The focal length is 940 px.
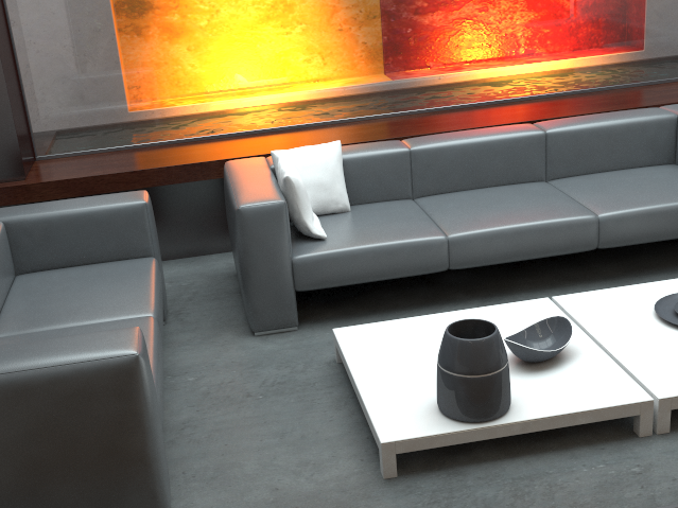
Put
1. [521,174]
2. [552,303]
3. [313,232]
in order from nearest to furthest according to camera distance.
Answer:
[552,303] → [313,232] → [521,174]

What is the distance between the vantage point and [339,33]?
5.87m

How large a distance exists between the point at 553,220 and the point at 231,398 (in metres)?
1.80

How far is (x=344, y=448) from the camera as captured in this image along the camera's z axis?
351cm

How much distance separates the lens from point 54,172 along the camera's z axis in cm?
546

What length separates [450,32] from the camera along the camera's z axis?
599 cm

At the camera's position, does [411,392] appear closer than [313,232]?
Yes

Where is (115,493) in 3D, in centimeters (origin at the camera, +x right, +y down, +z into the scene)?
(-73, 78, 301)

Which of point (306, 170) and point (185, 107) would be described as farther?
point (185, 107)

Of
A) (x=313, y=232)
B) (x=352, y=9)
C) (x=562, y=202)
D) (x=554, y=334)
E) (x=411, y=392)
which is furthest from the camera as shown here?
(x=352, y=9)

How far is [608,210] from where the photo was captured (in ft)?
15.3

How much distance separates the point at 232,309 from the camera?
191 inches

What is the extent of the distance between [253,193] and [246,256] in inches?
12.1

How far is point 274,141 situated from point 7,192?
62.1 inches

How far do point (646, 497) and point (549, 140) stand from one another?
253 centimetres

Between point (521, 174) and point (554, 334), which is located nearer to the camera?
point (554, 334)

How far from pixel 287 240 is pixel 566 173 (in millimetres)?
1772

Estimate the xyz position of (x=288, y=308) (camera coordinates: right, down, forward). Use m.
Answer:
(-0.24, 0.26, 4.48)

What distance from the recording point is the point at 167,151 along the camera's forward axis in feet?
18.8

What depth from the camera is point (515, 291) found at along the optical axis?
479 cm

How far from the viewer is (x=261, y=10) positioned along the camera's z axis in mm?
5744

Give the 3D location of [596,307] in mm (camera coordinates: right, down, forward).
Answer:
(1133, 235, 4171)

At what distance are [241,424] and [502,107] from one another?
318 centimetres
